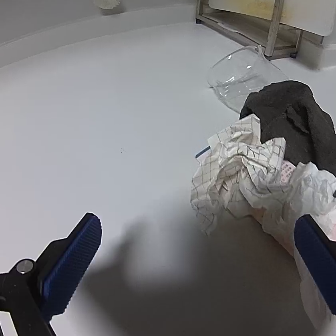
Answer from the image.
The 3D distance between the white tissue at column 302, row 192 and the white counter at column 58, row 140 comes to 21.2 centimetres.
By my estimate, the white counter at column 58, row 140 is 22.3 centimetres from the camera.
The range from the camera to the white tissue at column 302, row 192 is 11.9 centimetres.
When point column 157, row 9 and point column 233, row 254 are compared by distance to the camera, the closer is point column 233, row 254.
The Euclidean distance from point column 163, row 250 to point column 233, row 254 measures 4.6 centimetres.
Point column 257, row 25 lies at roughly 36.9 centimetres from the camera.
Between point column 39, row 144 and point column 157, row 9, the distance is 36.4 centimetres.
In this image, the depth of point column 163, row 250 is roughly 15.5 centimetres.
